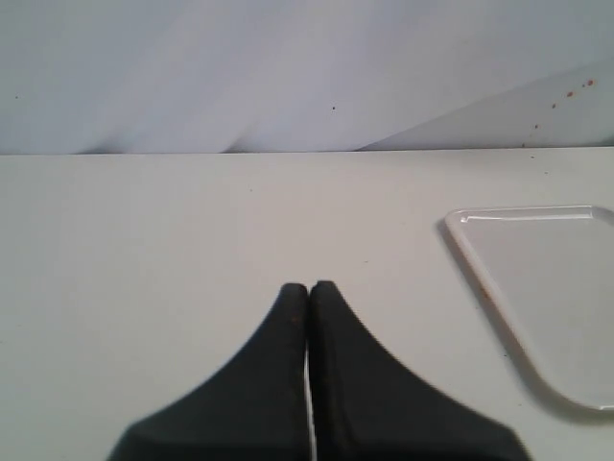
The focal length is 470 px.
Comparing how far the white tray at <547, 279> and the spot at <493, 354> are from the camera, the farther is the white tray at <547, 279>.
The distance between the lens and the spot at <142, 309> is 0.397 m.
A string stretched from the spot at <291, 60> to the white tray at <547, 279> would measure 0.396 m.
